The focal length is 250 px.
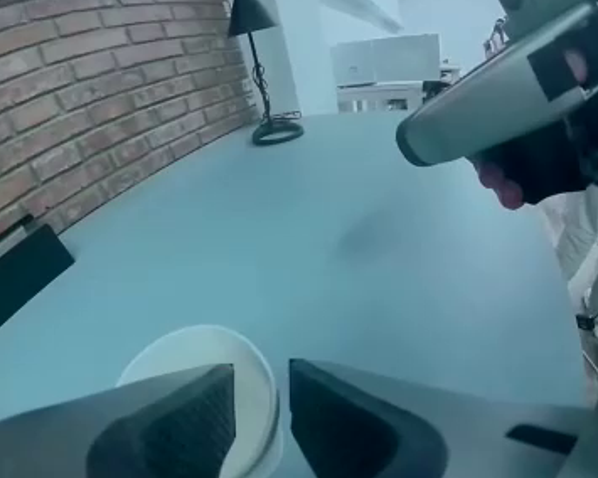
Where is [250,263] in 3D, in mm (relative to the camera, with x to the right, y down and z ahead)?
(-52, 26, 269)

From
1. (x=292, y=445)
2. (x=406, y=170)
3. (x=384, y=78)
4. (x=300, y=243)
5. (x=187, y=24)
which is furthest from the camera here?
(x=384, y=78)

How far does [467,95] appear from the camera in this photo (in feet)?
0.264

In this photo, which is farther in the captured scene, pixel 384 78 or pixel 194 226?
pixel 384 78

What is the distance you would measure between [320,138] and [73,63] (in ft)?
2.067

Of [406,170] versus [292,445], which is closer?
[292,445]

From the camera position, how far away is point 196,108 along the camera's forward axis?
0.728 metres

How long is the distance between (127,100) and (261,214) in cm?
53.8

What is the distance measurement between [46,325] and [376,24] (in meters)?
4.108

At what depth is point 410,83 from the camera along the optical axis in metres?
1.272

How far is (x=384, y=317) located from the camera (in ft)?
0.639

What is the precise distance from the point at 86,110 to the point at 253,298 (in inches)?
24.18

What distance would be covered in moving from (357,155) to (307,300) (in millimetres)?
354

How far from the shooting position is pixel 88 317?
224 mm

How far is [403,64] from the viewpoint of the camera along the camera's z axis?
1.211 metres

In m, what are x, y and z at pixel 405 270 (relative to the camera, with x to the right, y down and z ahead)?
(0.098, 0.028, 0.231)

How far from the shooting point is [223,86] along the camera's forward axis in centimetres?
81.6

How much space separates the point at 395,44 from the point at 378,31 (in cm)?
247.0

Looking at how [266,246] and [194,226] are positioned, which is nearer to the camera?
[266,246]

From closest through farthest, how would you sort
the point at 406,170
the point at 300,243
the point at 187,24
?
the point at 300,243
the point at 406,170
the point at 187,24

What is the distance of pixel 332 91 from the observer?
3.856 ft

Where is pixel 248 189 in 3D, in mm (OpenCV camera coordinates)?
(-86, -86, 427)

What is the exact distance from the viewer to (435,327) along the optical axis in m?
0.180
